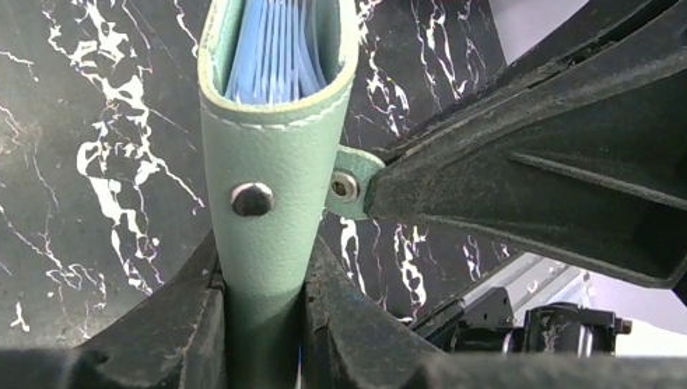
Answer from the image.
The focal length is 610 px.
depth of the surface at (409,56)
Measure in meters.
The camera is 0.594 m from the surface at (409,56).
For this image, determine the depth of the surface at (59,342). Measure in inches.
Somewhere near 12.6 in.
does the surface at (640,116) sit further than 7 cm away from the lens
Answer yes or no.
Yes.
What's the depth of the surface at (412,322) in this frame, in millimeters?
It's about 544 mm away.
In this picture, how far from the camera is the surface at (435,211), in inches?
Around 6.1 in.
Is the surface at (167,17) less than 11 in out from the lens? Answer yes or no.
No.
